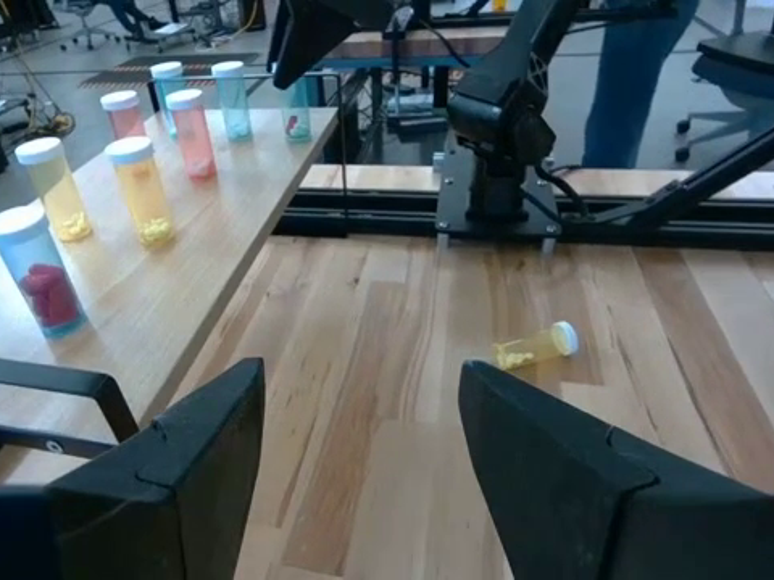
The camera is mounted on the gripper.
> Tell me the sideways distance I'd have to cover to line up with the yellow bottle seen at column 129, row 152. Roughly is fine.
12cm left
> how far is the yellow bottle seen at column 129, row 152 in front of gripper along the direction its pointing
Roughly is fine.
20cm
> in the cam frame, jaws up or down toward the yellow bottle seen at column 129, row 152
Up
